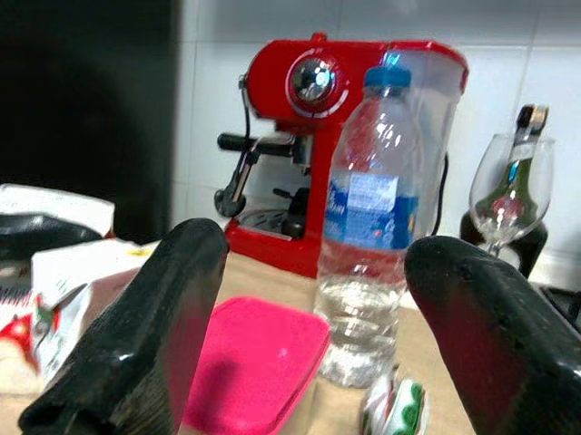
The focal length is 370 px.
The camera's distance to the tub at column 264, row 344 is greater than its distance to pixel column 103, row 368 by 5 in.
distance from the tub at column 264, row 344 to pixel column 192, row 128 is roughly 26 in
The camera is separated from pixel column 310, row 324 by 8 in.
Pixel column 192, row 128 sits 30 in from the camera.
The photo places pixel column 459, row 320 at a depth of 3 in.
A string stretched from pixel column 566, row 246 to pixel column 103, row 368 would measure 25 in.
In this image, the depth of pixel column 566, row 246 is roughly 20 in.
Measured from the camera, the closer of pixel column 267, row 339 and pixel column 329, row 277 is pixel column 267, row 339.
